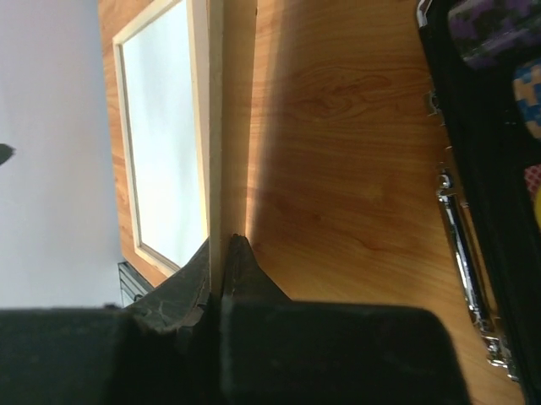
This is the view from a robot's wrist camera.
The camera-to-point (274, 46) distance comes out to 35.5 centimetres.
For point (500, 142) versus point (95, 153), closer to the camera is point (500, 142).
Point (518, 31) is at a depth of 17.1 centimetres.
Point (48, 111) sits 79.8 centimetres from the camera.
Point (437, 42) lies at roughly 20.0 centimetres from the camera.
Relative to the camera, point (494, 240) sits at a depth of 19.5 centimetres.
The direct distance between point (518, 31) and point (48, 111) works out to 89.9 centimetres.
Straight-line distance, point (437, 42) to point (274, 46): 18.9 centimetres.
